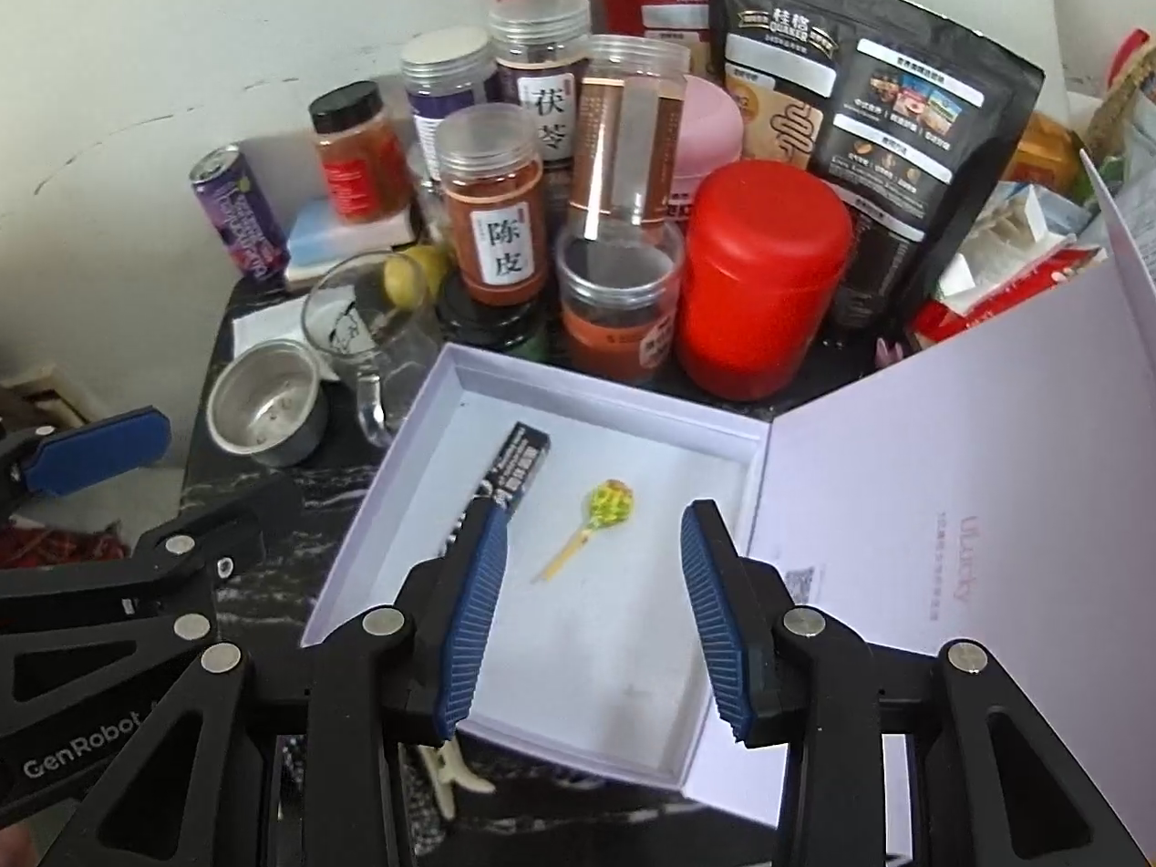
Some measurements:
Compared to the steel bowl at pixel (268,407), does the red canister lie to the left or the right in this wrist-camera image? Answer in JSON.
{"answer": "right"}

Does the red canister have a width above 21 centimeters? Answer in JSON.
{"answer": false}

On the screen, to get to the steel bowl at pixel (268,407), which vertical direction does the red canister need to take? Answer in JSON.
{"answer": "down"}

